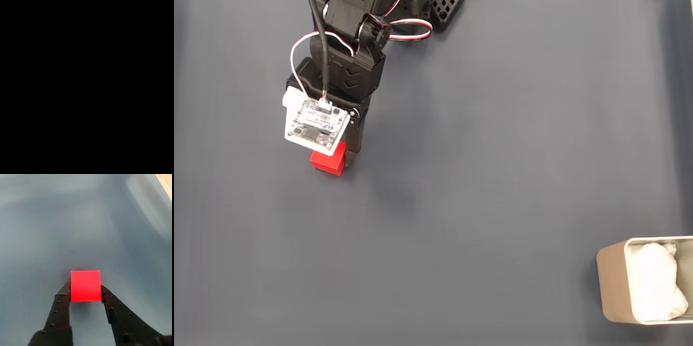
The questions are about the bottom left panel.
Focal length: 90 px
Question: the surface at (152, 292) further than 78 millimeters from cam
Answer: Yes

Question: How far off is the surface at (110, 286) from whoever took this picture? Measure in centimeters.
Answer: Estimated at 15.1 centimeters.

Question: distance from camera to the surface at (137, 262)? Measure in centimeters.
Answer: Its depth is about 16.8 centimeters.

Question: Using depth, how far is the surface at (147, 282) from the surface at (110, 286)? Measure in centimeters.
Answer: About 7.1 centimeters.

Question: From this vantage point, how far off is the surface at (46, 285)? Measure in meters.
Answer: I'd estimate 0.135 meters.

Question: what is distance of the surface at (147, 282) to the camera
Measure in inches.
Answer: It's 6.5 inches away.

